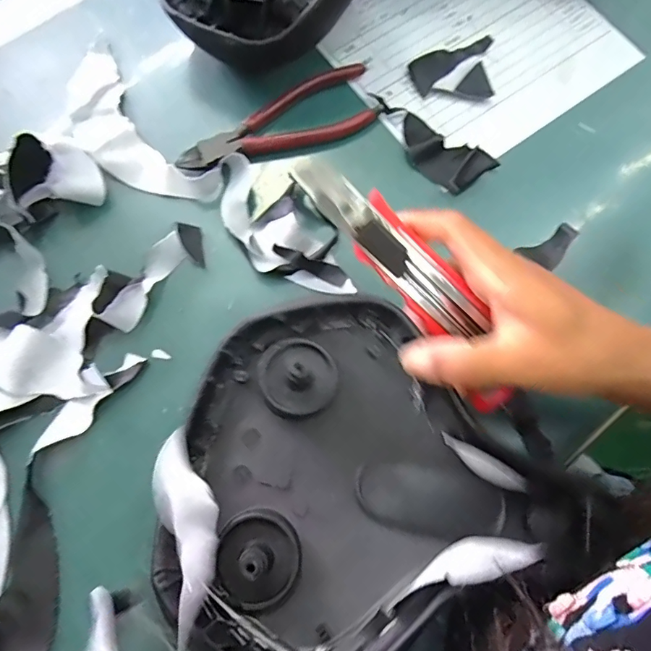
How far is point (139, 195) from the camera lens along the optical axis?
1.083 ft

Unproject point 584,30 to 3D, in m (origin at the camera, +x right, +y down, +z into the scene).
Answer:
(0.210, -0.241, 0.378)

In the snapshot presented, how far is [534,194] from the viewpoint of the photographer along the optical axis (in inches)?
14.84

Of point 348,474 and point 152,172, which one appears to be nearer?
point 348,474

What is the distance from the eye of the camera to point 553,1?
0.384 metres

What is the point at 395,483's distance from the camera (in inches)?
9.33

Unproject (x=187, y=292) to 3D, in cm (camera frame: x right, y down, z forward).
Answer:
(-9.3, -2.2, 31.2)

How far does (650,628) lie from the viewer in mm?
154

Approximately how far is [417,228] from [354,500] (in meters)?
0.142

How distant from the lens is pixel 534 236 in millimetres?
385

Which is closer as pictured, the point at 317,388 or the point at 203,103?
the point at 317,388

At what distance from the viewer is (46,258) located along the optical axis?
31.7 centimetres

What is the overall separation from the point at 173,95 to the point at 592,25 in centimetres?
34.2

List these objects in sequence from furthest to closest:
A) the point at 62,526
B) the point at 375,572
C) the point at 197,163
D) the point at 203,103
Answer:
the point at 203,103
the point at 197,163
the point at 62,526
the point at 375,572

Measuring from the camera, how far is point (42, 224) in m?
0.319

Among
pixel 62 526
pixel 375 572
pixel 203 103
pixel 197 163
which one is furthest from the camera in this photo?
pixel 203 103

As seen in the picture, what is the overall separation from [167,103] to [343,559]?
34.2 cm

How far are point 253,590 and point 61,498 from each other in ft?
0.468

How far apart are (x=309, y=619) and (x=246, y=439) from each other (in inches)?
3.51

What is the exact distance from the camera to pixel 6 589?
264mm

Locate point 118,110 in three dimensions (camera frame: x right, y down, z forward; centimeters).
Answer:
(-15.4, -16.0, 34.5)

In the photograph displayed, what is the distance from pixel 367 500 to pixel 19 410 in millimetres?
217

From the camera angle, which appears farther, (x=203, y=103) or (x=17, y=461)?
(x=203, y=103)
